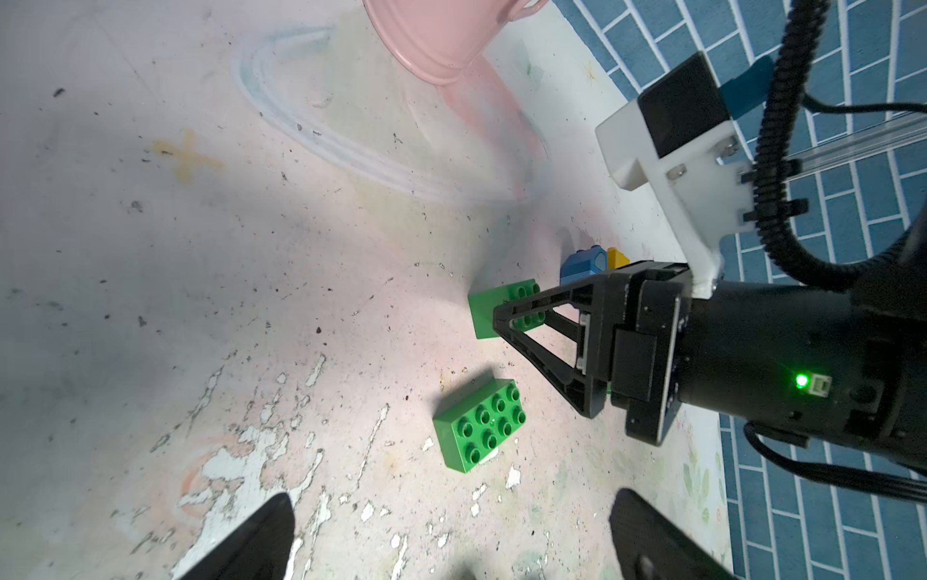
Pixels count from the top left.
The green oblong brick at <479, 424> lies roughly 115 mm from the fingertips.
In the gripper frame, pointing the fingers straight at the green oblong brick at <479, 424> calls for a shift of 17 mm to the right and 66 mm down.
